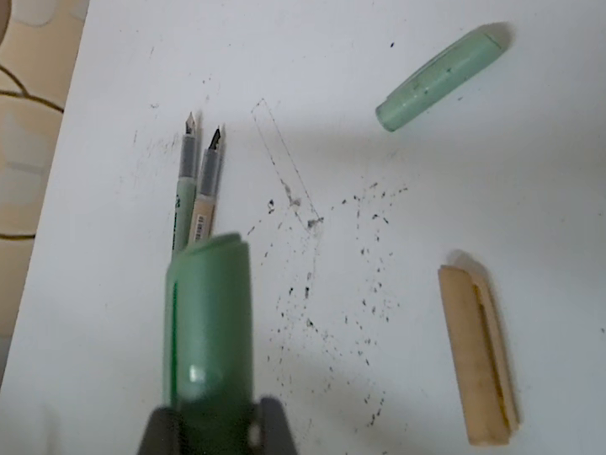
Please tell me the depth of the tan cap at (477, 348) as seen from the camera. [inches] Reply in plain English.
Seen from the camera, the tan cap at (477, 348) lies at a depth of 9.1 inches.
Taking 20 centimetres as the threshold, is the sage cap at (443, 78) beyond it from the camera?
yes
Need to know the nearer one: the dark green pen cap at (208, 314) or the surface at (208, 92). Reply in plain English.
Of the dark green pen cap at (208, 314) and the surface at (208, 92), nearest the camera position is the dark green pen cap at (208, 314).
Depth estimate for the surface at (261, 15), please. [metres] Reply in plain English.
In this image, the depth of the surface at (261, 15) is roughly 0.340 metres.
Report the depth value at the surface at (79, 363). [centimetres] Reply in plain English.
The camera sees the surface at (79, 363) at a depth of 42.7 centimetres.
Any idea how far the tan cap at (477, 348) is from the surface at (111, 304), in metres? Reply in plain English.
The real-world distance between the tan cap at (477, 348) and the surface at (111, 304) is approximately 0.269 metres.
